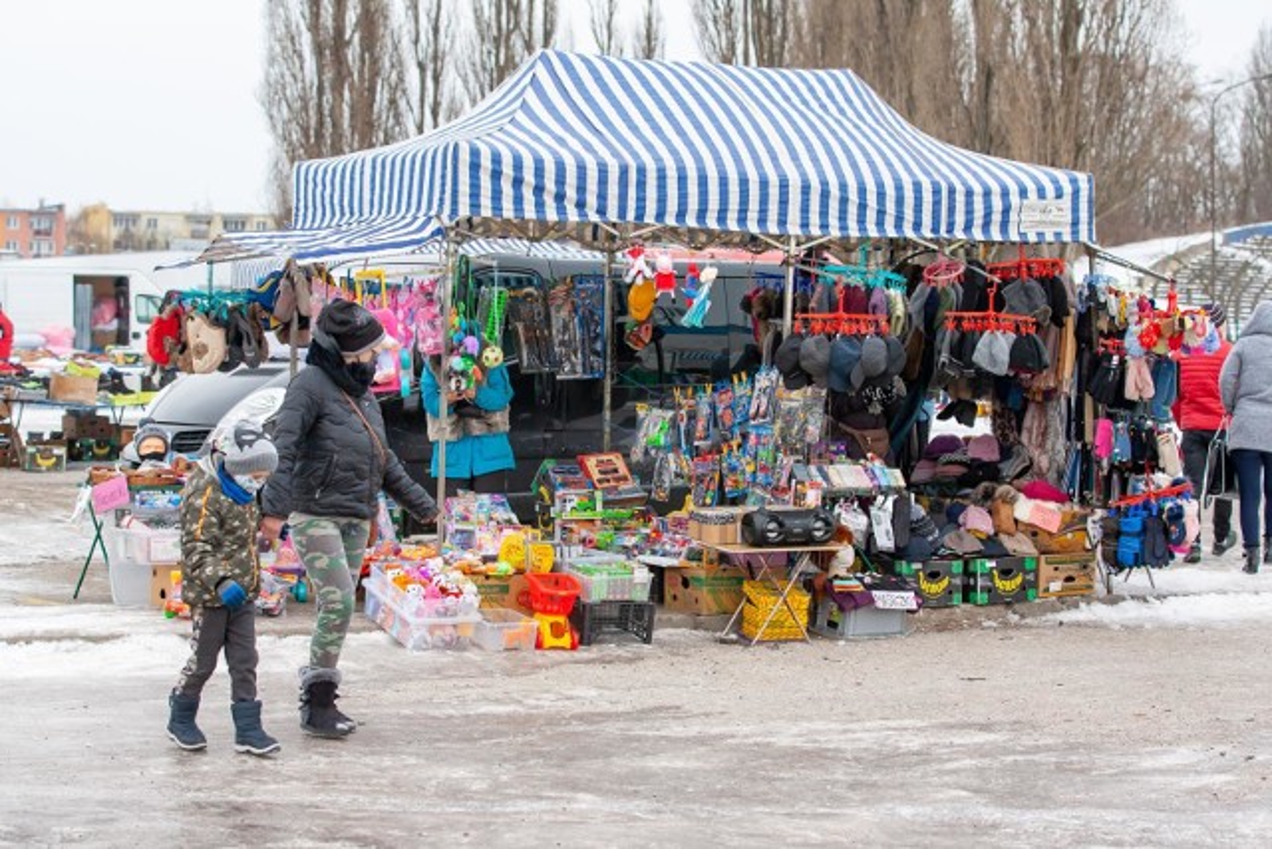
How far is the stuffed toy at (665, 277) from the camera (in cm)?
1199.6
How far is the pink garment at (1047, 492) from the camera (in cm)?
1188.3
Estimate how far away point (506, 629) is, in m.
9.914
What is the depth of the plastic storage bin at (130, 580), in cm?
1075.0
